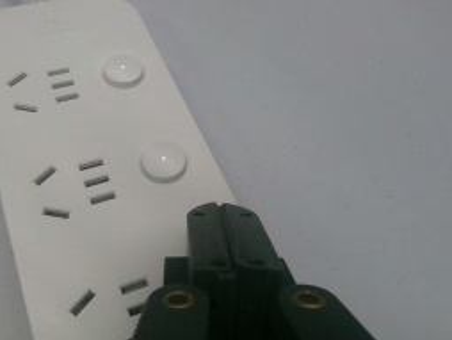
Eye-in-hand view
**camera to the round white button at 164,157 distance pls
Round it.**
Seen from the camera, the round white button at 164,157 lies at a depth of 12 cm.

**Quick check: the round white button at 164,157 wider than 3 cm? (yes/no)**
no

